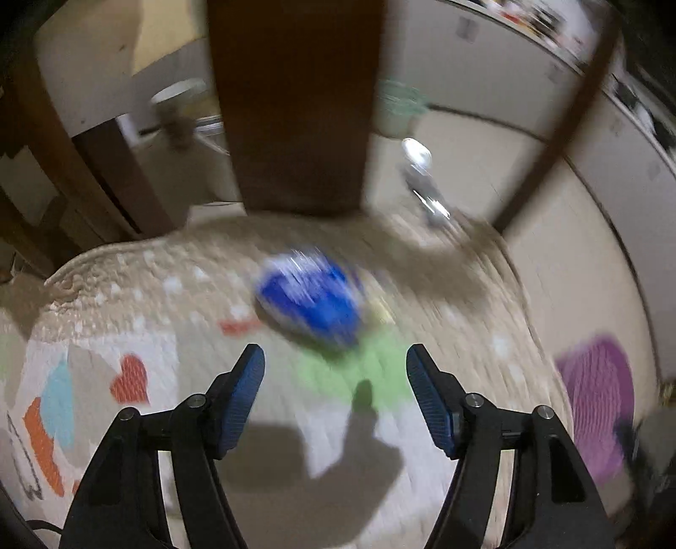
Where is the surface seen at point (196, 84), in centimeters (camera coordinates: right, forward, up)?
(-57.7, 72.5, 81.4)

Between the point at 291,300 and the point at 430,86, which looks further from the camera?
the point at 430,86

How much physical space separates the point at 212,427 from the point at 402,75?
149.4 cm

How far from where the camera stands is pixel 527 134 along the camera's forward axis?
1.286 m

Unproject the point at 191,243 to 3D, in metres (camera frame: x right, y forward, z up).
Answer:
(-0.116, 0.184, 0.030)

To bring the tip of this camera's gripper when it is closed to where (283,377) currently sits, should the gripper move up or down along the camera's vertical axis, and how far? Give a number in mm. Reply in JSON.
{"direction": "down", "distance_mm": 29}

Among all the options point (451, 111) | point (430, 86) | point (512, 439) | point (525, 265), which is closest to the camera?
point (512, 439)

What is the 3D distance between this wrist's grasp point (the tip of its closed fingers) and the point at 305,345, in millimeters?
49

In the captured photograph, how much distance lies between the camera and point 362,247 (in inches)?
7.93

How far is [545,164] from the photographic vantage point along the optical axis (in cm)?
12.7

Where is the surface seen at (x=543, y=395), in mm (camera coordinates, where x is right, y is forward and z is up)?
(170, 147, -94)

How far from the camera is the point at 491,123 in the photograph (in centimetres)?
124.0

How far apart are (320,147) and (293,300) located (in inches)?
3.65

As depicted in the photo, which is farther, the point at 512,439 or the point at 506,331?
the point at 506,331

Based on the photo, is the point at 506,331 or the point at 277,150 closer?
the point at 277,150

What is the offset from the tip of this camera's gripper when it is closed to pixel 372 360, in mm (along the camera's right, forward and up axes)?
(25, 39, -19)

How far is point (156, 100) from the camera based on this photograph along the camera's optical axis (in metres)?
0.690

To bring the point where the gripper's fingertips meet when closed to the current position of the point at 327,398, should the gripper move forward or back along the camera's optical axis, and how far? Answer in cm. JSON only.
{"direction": "forward", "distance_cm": 2.5}

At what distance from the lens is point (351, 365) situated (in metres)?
0.168

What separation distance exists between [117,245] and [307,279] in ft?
0.563

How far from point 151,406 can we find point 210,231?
0.471ft

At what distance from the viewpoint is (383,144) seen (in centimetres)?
96.8

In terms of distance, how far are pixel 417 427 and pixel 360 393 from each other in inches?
1.80

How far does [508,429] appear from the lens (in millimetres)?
59

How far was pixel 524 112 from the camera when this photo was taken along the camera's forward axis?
1126mm

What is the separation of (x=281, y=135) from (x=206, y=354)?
0.503 feet

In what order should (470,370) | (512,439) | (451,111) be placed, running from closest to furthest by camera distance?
1. (512,439)
2. (470,370)
3. (451,111)
